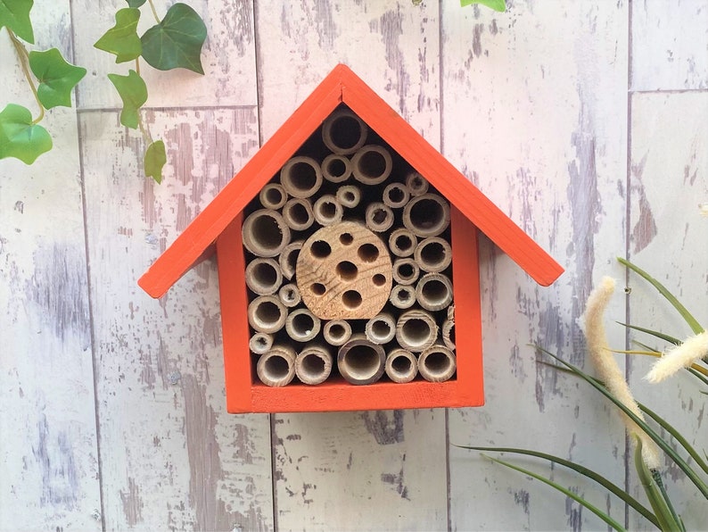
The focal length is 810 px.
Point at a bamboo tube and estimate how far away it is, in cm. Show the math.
Position in the image: (361, 361)
Edges: (341, 346), (381, 375)
Span in pixels = √((381 - 341)² + (375 - 346)²) = 49 px
Actual span ≈ 2.2 cm
Distance from the camera = focal length · actual span / span in pixels = 810 · 2.2 / 49 = 36.4 cm
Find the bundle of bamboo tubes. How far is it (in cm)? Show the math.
Position in the image: (349, 267)
Edges: (338, 109), (359, 382)
Span in pixels = √((359 - 338)² + (382 - 109)²) = 274 px
Actual span ≈ 12.3 cm
Distance from the camera = focal length · actual span / span in pixels = 810 · 12.3 / 274 = 36.4 cm
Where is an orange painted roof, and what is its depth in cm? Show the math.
Position in the image: (288, 146)
Edges: (152, 264), (466, 178)
Span in pixels = √((466 - 152)² + (264 - 178)²) = 326 px
Actual span ≈ 13.6 cm
Distance from the camera = focal length · actual span / span in pixels = 810 · 13.6 / 326 = 33.8 cm
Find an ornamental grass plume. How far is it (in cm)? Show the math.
Position in the image: (613, 368)
Edges: (591, 293), (650, 468)
Span in pixels = √((650 - 591)² + (468 - 293)²) = 185 px
Actual span ≈ 9.1 cm
Distance from the camera = focal length · actual span / span in pixels = 810 · 9.1 / 185 = 39.8 cm
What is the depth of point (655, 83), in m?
0.439
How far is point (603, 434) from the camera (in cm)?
45.1
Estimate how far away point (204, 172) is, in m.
0.441
